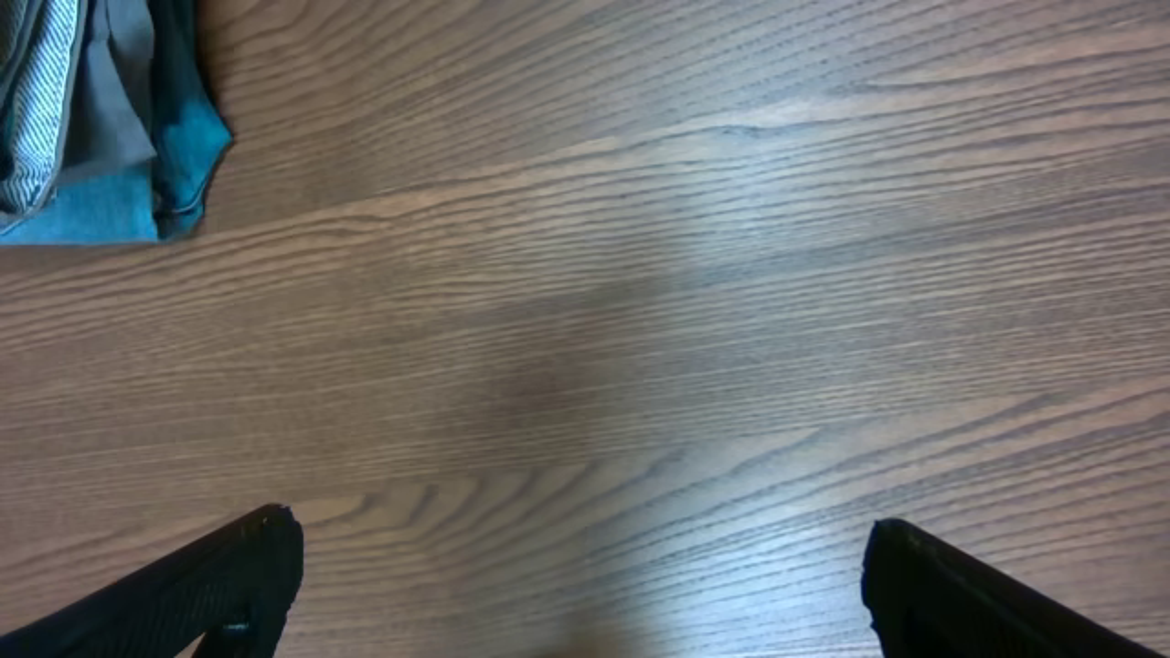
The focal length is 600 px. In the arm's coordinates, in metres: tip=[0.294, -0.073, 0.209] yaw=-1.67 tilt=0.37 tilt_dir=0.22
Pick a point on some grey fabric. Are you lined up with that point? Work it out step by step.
Grey fabric: pixel (106, 147)
Spot straight below the gripper: (635, 350)
Error right in the image ≈ -0.232 m
Error up in the image ≈ 0.096 m
Image right, in the arm's axes = (cos(yaw), sin(yaw)) = (cos(-1.67), sin(-1.67)) = (-0.099, -0.995)
Image up, in the arm's axes = (-sin(yaw), cos(yaw)) = (0.995, -0.099)
Move = error right * image right + error up * image up = -0.232 * (-0.099, -0.995) + 0.096 * (0.995, -0.099) = (0.118, 0.221) m
Target = tip + move = (0.294, -0.073) + (0.118, 0.221) = (0.412, 0.148) m
Length of the move = sqrt(0.118^2 + 0.221^2) = 0.251 m
Lined up (within 0.02 m)? 0.251 >= 0.02, so no
